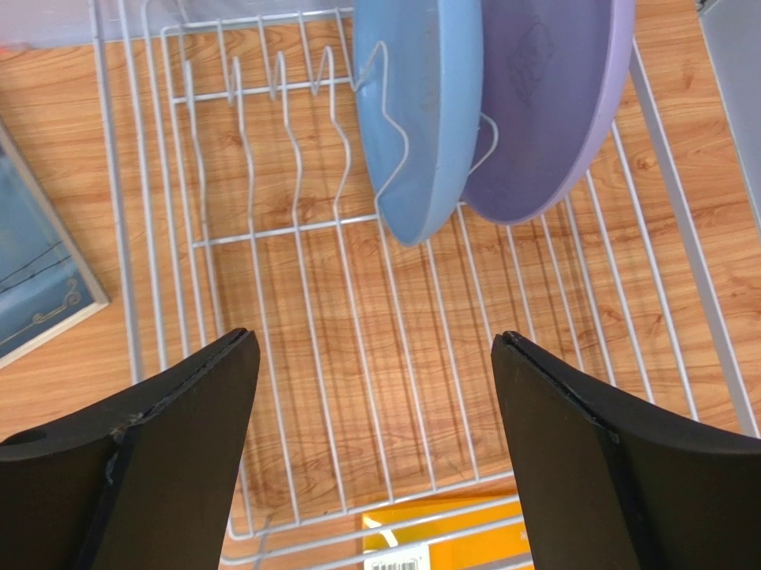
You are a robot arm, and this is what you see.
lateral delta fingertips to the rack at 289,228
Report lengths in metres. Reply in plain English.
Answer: 0.058 metres to the left, more or less.
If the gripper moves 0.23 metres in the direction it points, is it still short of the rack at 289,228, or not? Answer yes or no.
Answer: no
